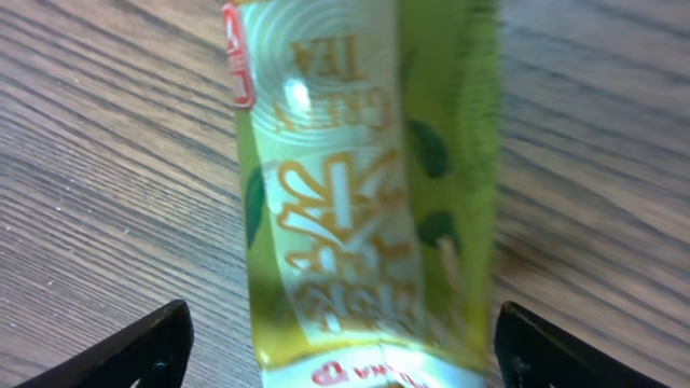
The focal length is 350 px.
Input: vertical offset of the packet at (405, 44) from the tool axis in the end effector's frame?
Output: 6.9 cm up.
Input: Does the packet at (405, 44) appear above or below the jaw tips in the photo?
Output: Above.
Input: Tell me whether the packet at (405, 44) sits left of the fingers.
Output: No.
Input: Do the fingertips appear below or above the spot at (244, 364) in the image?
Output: Above.
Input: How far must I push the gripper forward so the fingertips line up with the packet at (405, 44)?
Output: 2.0 cm.
